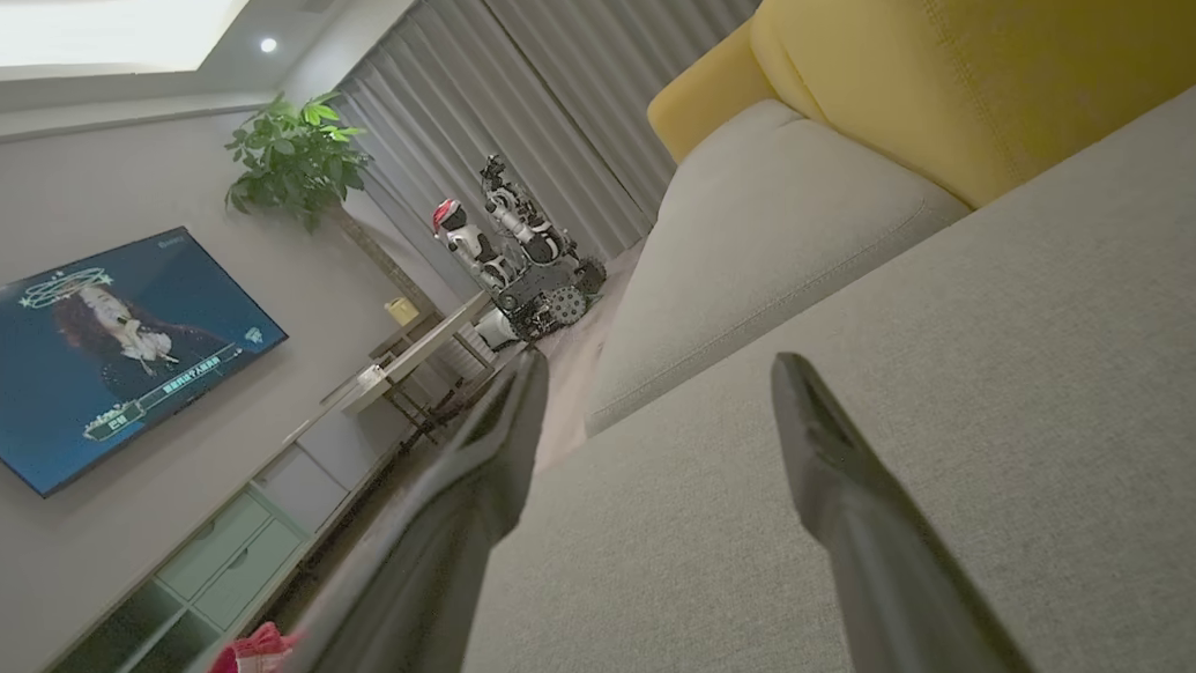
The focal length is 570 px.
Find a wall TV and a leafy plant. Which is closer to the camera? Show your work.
Wall TV: at (87, 357), depth ≈ 208.1 cm
Leafy plant: at (296, 152), depth ≈ 318.5 cm
Comparison: 208.1 < 318.5
Closer to the camera: wall TV
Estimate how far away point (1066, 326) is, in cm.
27.5
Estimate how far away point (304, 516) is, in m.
2.189
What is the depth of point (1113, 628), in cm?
17.3
